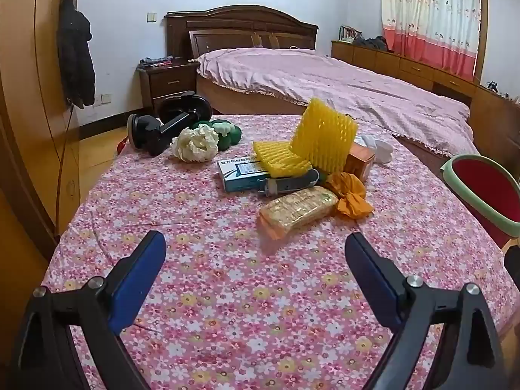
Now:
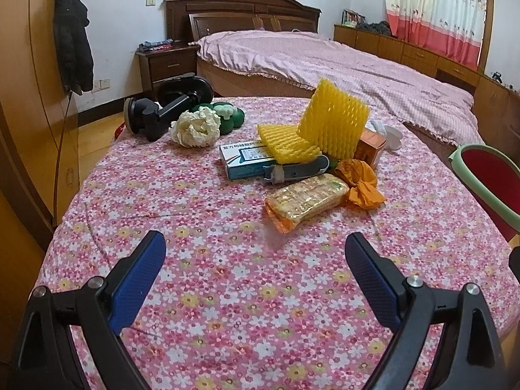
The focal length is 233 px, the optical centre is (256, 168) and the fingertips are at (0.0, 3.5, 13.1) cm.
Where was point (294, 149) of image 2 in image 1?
[286, 164]
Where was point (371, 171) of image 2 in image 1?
[360, 183]
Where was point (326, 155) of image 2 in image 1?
[316, 169]
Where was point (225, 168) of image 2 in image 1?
[223, 181]
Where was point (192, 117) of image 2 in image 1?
[192, 134]
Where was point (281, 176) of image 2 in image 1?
[274, 189]
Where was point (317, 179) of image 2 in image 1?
[308, 191]
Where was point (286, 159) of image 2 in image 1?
[279, 173]
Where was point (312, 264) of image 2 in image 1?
[302, 269]
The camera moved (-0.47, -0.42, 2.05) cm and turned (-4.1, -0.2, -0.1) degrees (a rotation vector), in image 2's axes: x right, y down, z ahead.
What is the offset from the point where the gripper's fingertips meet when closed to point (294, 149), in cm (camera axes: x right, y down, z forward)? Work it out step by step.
Match in image 1: (286, 164)
Lens distortion: small
Corrected for the turn = (286, 164) rotated by (4.1, 0.2, 0.1) degrees = (287, 147)
Shift in x = 287 - 294 = -7 px, too small to triangulate
Depth by eye ~ 25.6 cm
Right of the camera = (x - centre x) * depth / focal length = (294 - 256) * 25.6 / 233 = 4.2 cm
Down from the camera = (y - centre y) * depth / focal length = (149 - 168) * 25.6 / 233 = -2.1 cm
From the fingertips = (right, down, depth) - fingertips = (4.2, -2.1, 25.6) - (0.0, 3.5, 13.1) = (4.2, -5.6, 12.5) cm
Between the fingers? no
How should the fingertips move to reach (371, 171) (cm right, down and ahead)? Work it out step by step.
Match in image 1: (360, 183)
Lens distortion: too large to triangulate
Depth by eye ~ 25.2 cm
Right of the camera ~ 13.5 cm
Down from the camera ~ 0.4 cm
From the fingertips = (right, down, depth) - fingertips = (13.5, 0.4, 25.2) - (0.0, 3.5, 13.1) = (13.5, -3.1, 12.1) cm
Between the fingers? no
